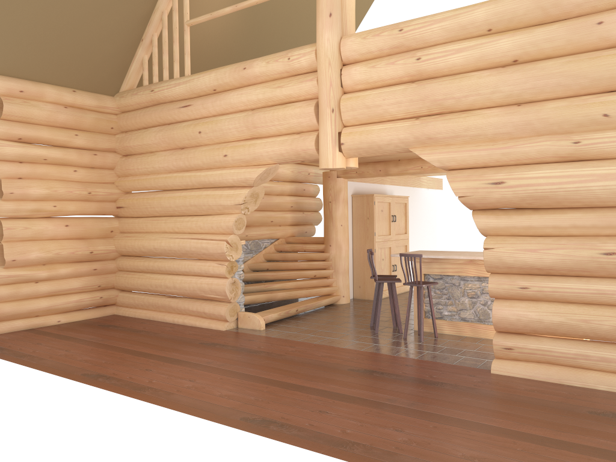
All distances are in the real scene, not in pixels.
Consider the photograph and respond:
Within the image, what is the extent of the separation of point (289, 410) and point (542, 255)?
3304 millimetres

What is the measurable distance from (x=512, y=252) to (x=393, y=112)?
2.42 meters

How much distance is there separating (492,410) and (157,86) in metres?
8.02

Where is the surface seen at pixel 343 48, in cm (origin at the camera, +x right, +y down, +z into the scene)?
(50, -260, 758)

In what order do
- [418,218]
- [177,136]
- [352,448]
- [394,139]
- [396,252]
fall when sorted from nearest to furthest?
[352,448], [394,139], [177,136], [396,252], [418,218]

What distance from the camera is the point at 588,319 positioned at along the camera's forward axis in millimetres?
5784

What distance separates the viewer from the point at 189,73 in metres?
9.74

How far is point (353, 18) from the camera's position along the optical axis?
7966mm

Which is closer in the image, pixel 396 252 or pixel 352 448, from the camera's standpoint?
pixel 352 448

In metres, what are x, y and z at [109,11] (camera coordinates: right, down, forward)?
(-3.55, -3.92, 9.54)

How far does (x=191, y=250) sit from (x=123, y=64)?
4.05 meters

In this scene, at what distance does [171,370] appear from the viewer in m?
6.67

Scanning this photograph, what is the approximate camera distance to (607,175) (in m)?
5.63

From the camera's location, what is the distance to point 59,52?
943 centimetres

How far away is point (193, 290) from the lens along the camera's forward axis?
9.45m

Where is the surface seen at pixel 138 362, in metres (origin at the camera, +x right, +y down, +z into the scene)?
(-2.26, 1.75, 7.09)

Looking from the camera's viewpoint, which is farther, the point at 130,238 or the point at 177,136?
the point at 130,238

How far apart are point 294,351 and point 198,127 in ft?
14.0

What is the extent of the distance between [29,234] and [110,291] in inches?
78.2

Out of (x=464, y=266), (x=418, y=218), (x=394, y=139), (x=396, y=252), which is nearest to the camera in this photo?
(x=394, y=139)

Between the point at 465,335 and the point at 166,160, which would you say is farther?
the point at 166,160

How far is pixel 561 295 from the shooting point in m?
5.97

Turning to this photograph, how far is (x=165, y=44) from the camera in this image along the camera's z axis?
10.1 m
